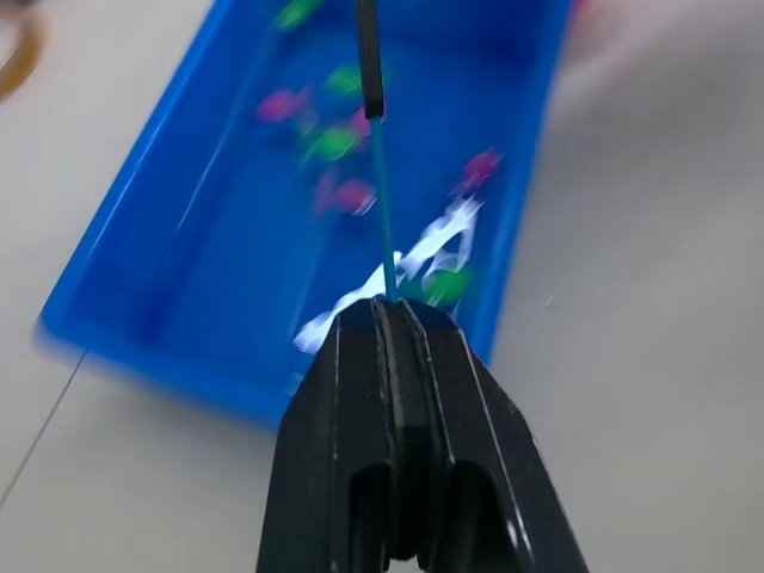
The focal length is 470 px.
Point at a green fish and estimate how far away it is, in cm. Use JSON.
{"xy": [332, 143], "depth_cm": 29.3}
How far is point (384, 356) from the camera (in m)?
0.070
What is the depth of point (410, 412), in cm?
6.2
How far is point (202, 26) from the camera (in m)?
0.266
